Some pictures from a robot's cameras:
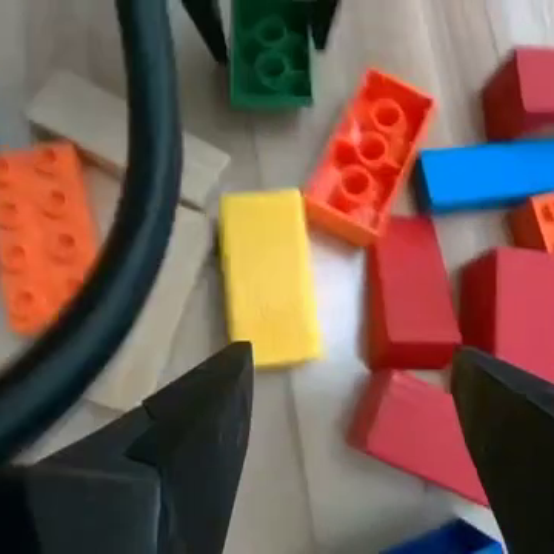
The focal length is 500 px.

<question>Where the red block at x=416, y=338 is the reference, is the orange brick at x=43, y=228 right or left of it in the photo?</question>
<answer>left</answer>
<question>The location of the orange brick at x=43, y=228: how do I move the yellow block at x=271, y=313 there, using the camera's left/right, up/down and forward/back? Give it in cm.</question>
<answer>left 7.9, up 2.9, forward 0.4</answer>
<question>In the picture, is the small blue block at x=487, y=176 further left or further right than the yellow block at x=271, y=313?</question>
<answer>right</answer>
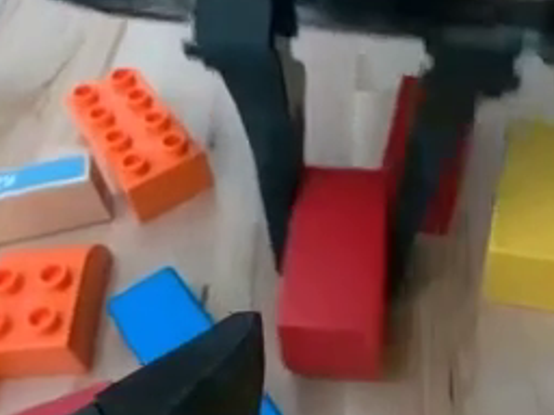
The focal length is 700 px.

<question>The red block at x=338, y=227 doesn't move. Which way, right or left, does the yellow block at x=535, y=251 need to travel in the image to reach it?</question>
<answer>left</answer>
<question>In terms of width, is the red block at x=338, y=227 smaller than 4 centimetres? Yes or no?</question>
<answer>yes</answer>
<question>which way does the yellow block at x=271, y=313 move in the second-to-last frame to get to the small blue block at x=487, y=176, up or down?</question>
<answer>up</answer>
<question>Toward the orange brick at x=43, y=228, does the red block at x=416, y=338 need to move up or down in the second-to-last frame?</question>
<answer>up</answer>
